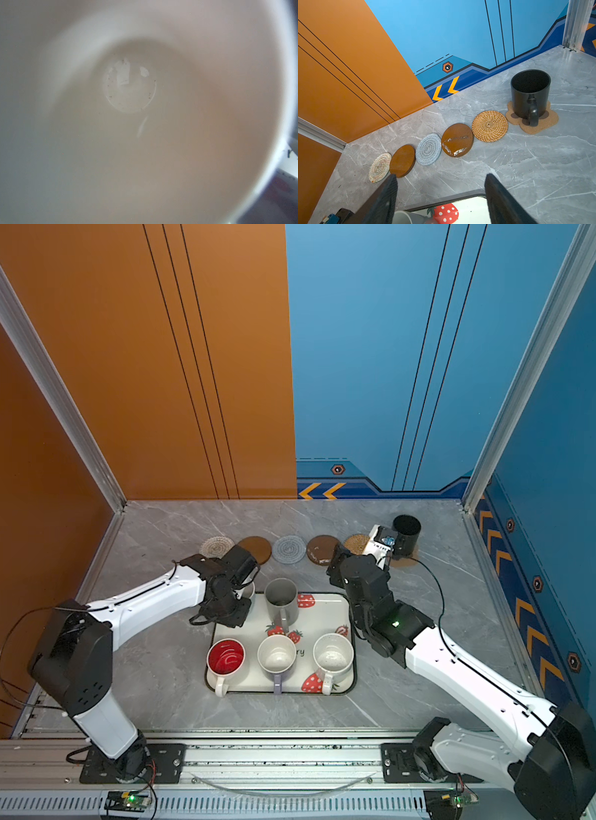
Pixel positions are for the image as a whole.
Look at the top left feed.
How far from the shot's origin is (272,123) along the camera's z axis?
50 millimetres

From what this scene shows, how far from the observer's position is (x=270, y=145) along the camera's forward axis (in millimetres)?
48

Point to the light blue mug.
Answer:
[129, 87]

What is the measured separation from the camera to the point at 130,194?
2.70 inches

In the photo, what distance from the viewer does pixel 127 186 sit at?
71mm

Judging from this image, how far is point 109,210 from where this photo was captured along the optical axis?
6.1 cm

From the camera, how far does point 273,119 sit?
0.050 meters

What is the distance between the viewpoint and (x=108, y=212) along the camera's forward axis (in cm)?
6.0

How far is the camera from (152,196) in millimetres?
74
